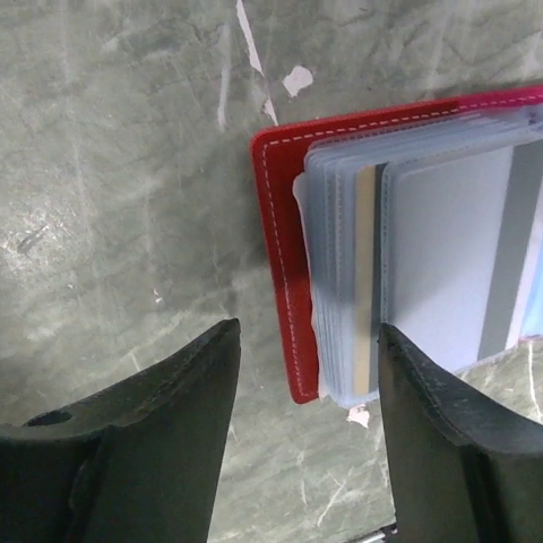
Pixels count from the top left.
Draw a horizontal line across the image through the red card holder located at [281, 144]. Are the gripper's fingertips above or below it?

below

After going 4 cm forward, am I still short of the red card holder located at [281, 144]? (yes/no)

no

